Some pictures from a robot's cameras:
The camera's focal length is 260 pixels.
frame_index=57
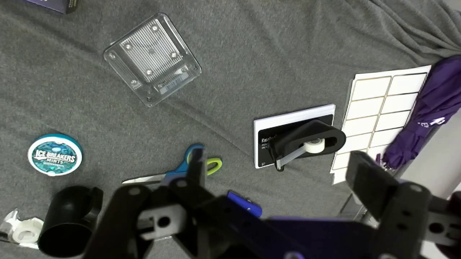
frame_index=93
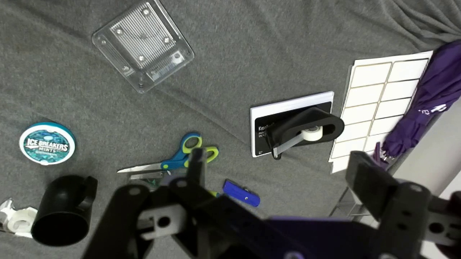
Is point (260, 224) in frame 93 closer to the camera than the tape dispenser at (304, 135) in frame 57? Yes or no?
yes
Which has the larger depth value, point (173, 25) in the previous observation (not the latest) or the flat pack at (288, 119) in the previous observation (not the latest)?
the flat pack at (288, 119) in the previous observation (not the latest)
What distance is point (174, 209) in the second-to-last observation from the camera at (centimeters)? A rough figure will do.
11 cm
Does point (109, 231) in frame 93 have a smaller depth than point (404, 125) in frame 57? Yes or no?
yes
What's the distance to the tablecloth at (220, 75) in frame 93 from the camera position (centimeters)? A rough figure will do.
49 cm
